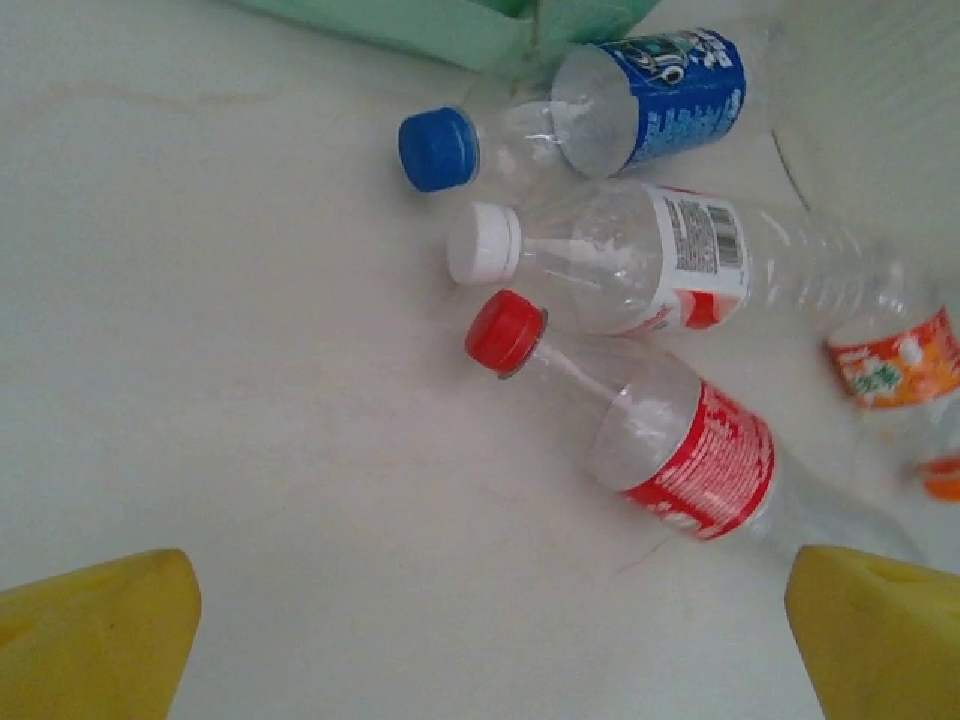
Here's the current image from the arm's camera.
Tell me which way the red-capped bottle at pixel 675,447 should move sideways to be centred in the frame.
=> left
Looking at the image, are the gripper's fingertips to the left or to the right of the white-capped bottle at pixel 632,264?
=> left
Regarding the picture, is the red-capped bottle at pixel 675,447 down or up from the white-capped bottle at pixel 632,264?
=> down
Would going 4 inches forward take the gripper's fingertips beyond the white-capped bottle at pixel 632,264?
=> no
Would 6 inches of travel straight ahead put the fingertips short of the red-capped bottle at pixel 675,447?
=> no
